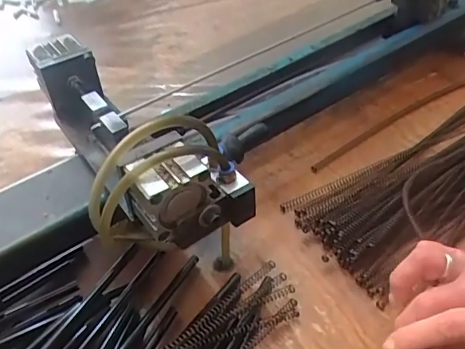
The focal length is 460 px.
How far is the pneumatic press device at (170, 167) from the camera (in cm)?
42.4
